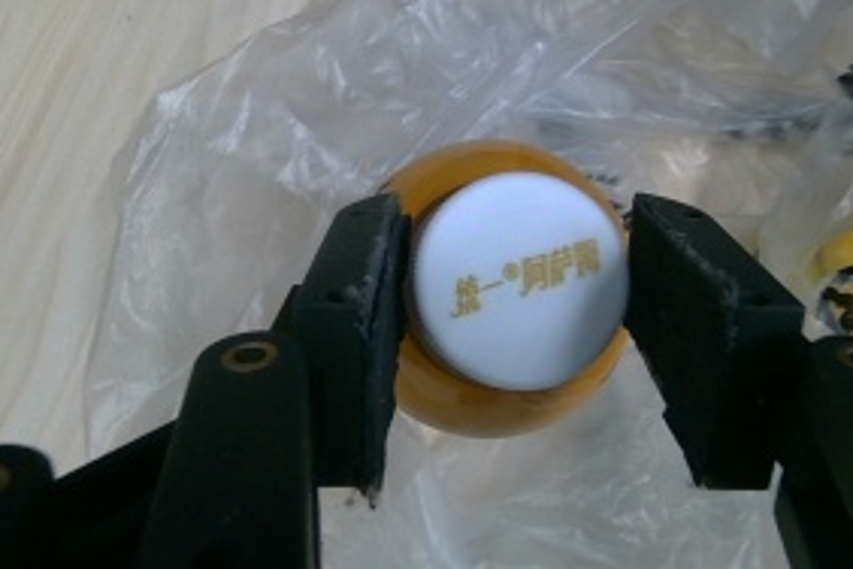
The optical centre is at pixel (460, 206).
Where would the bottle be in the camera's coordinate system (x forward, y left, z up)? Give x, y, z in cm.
(8.7, -0.7, -1.8)
